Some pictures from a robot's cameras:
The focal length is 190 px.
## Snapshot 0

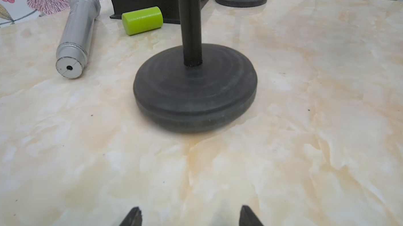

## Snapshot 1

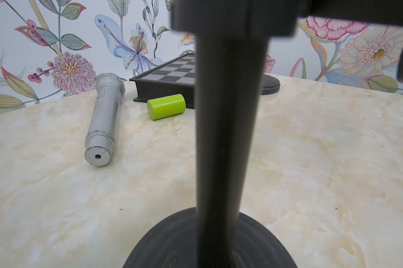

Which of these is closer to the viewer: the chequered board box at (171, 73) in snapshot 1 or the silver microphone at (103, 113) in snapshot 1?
The silver microphone
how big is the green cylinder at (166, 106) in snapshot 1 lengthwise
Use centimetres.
Approx. 6.3 centimetres
